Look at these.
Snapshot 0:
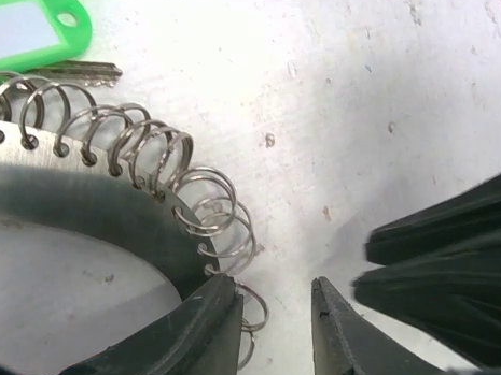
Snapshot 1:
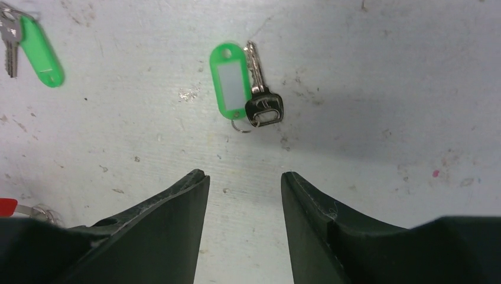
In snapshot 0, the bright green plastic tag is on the left.
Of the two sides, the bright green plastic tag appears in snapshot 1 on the left.
